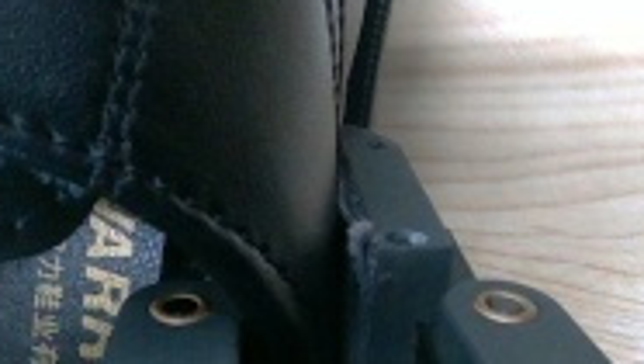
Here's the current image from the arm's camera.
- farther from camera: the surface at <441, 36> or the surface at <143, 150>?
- The surface at <441, 36> sits farther back.
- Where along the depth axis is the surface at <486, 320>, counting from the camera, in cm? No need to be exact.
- Roughly 8 centimeters.
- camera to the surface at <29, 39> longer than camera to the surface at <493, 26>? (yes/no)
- no
